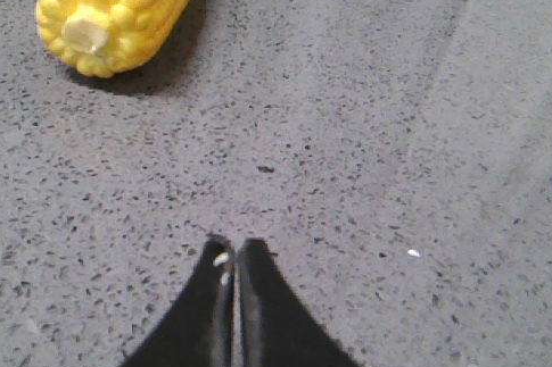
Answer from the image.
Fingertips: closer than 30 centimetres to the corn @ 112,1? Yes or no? Yes.
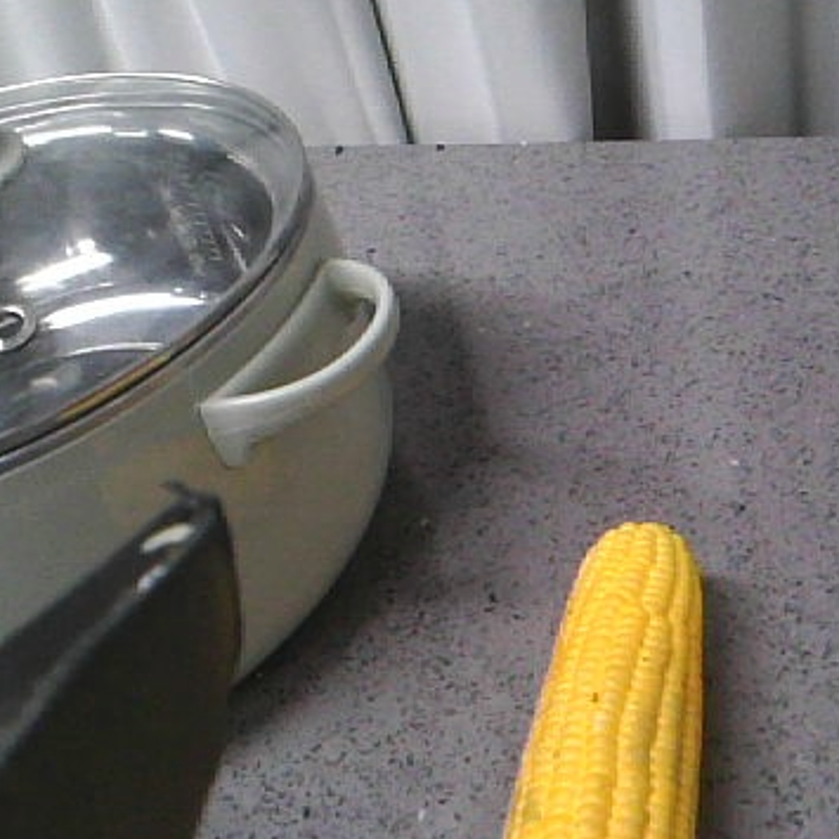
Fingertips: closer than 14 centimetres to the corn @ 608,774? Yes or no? No.
